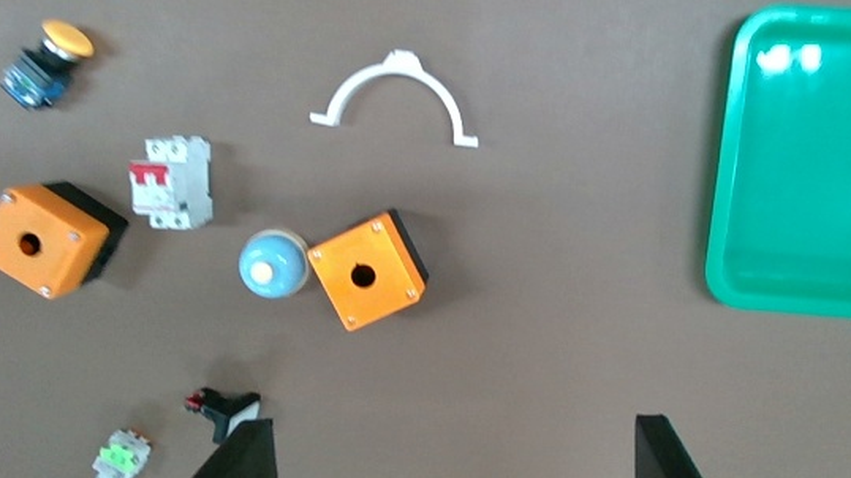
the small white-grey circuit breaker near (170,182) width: 2.6 inches
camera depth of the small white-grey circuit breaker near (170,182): 20.3 inches
